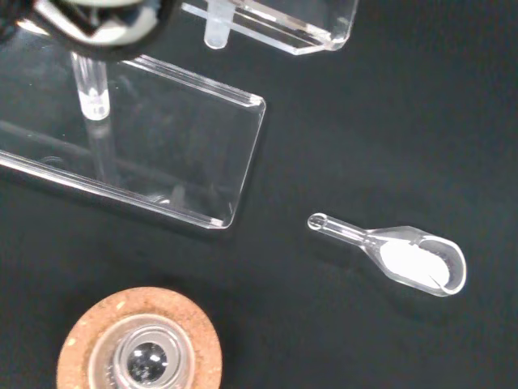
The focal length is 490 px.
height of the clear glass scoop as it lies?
~0.8 in
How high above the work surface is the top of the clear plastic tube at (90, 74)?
~2.5 in
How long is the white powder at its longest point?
~1.9 in
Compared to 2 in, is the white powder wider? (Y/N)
N
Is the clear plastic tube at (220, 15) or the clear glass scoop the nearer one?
the clear plastic tube
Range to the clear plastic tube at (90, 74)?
~10.2 in
